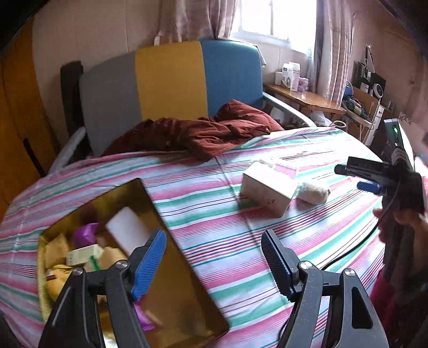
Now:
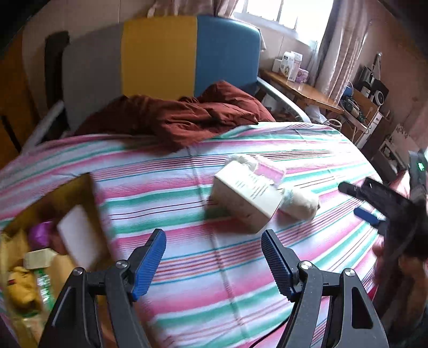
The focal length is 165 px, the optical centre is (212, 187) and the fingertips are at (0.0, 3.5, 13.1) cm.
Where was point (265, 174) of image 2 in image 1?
[282, 171]
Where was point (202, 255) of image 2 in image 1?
[240, 236]
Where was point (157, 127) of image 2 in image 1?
[189, 142]
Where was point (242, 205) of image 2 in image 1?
[266, 194]
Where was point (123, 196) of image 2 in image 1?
[167, 198]
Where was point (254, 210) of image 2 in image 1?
[277, 196]
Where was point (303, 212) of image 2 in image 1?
[316, 197]
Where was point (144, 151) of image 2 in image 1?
[179, 163]
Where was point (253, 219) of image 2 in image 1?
[277, 203]
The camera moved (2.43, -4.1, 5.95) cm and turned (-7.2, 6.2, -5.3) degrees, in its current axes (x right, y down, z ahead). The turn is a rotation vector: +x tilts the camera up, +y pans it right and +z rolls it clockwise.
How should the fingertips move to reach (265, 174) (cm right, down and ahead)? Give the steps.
Same point in image 1: (282, 171)
Lens distortion: small
Without the rotation = (282, 171) rotated by (7.2, -6.2, 5.3) degrees = (265, 156)
Shift in y = 156 - 174 = -18 px
Pixels from centre = 156 - 187 = -31 px
Depth = (focal length · move down - pixels from centre · move ahead) / shift = (165 · (-4.1) - (-31) · 5.95) / (-18) = (-676.5 - (-184.45)) / (-18) = -492.05 / (-18) = 27.3 cm
Right of the camera ≈ 9.1 cm
Down from the camera ≈ -2.2 cm
From the fingertips = (right, down, depth) - fingertips = (9.1, -2.2, 27.3) - (0.0, 3.5, 13.1) = (9.1, -5.7, 14.2) cm
Between the fingers? no
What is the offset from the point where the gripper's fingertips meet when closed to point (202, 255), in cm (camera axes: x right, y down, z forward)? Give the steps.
Same point in image 1: (240, 236)
Lens distortion: small
Without the rotation = (240, 236) rotated by (7.2, -6.2, 5.3) degrees = (218, 215)
Shift in y = 215 - 255 = -40 px
Pixels from centre = 215 - 187 = 28 px
Depth = (focal length · move down - pixels from centre · move ahead) / shift = (165 · (-4.1) - 28 · 5.95) / (-40) = (-676.5 - 166.6) / (-40) = -843.1 / (-40) = 21.1 cm
Right of the camera ≈ -1.4 cm
Down from the camera ≈ 9.3 cm
From the fingertips = (right, down, depth) - fingertips = (-1.4, 9.3, 21.1) - (0.0, 3.5, 13.1) = (-1.4, 5.8, 8.0) cm
Between the fingers? no
